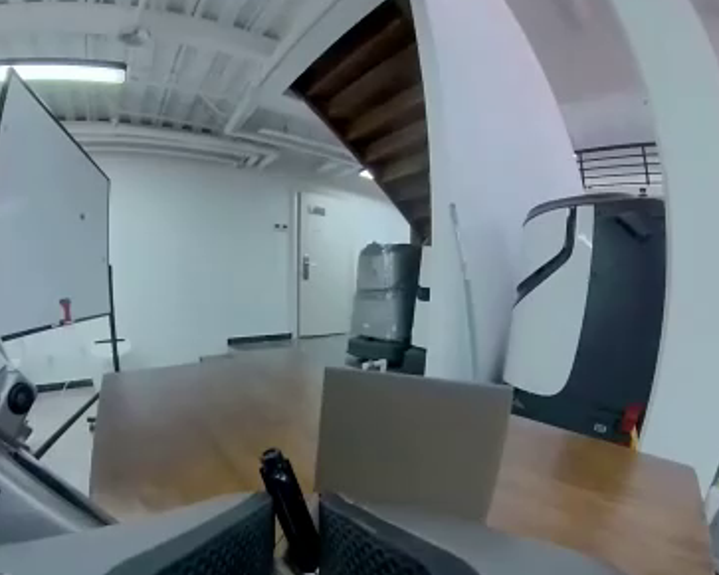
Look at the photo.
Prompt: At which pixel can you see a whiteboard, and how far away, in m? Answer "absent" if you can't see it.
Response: (x=50, y=242), 0.8m

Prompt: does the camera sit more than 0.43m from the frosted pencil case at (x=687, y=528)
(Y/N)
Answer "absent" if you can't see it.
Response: absent

